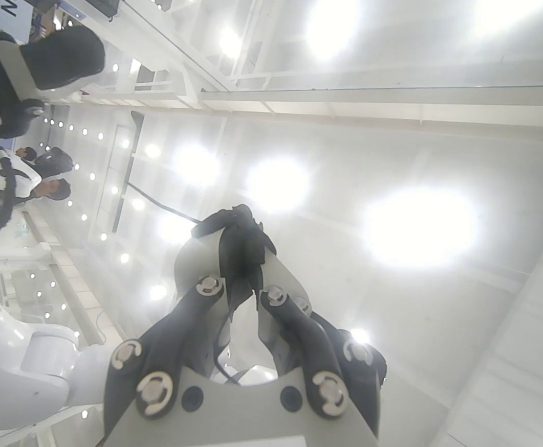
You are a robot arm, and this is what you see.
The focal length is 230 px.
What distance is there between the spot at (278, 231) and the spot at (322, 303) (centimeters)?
roughly 195 cm
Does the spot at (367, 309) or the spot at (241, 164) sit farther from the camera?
The spot at (241, 164) is further away.
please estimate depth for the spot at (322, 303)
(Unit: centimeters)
It's about 528 cm away.
